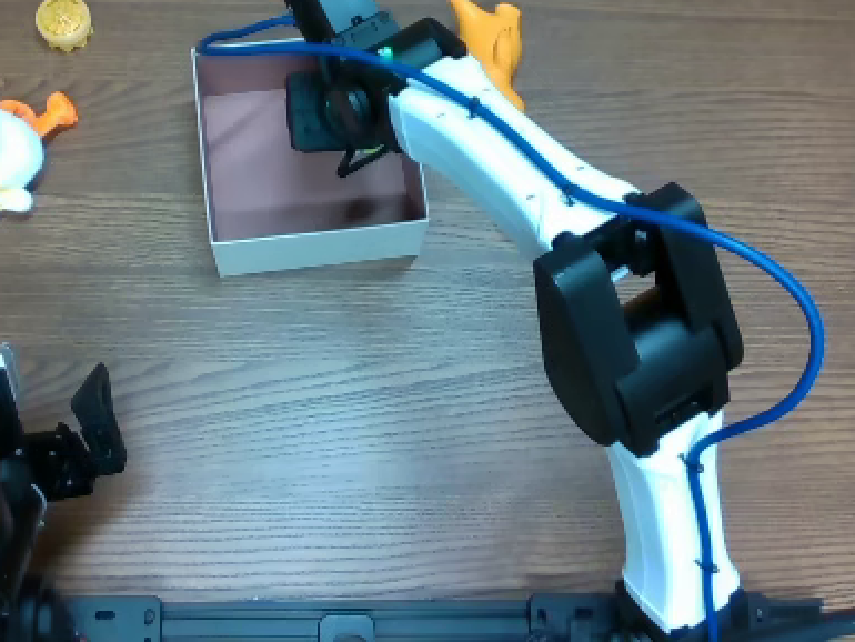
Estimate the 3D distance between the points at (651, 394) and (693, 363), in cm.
3.0
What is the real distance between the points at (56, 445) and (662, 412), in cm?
40.9
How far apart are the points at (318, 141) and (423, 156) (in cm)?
19.7
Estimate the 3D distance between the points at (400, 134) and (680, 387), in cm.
23.7
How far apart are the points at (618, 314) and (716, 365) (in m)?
0.07
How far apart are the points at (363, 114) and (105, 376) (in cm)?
30.0
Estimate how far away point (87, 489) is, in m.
0.74
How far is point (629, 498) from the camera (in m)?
0.63
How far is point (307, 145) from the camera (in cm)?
83.8
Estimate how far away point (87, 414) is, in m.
0.73
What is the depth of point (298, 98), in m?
0.84
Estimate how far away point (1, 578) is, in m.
0.64
